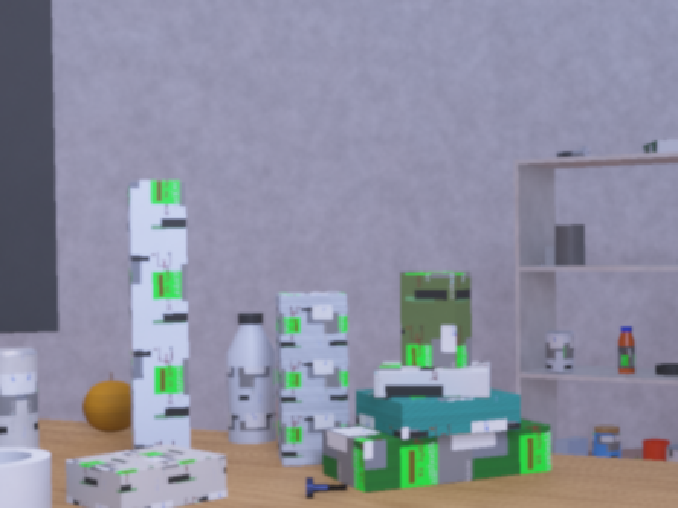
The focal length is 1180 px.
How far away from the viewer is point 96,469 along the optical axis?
105.1 cm

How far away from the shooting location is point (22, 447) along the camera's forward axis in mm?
1157

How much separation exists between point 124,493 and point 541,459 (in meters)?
0.415

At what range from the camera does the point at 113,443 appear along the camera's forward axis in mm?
1425

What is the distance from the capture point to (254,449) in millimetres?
1358

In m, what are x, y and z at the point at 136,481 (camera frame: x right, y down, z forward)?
(-0.174, 0.197, 1.032)

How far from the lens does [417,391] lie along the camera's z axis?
114.4cm

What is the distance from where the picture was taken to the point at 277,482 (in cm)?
116.0

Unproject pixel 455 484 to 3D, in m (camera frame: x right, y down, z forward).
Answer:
(0.112, 0.222, 1.130)

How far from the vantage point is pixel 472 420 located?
1.133 meters

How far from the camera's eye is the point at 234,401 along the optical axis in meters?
1.401

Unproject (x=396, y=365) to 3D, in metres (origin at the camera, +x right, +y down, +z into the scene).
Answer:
(0.058, 0.113, 1.201)

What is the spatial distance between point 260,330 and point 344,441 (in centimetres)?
30.3

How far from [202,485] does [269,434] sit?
329mm

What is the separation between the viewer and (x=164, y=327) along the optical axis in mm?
1215
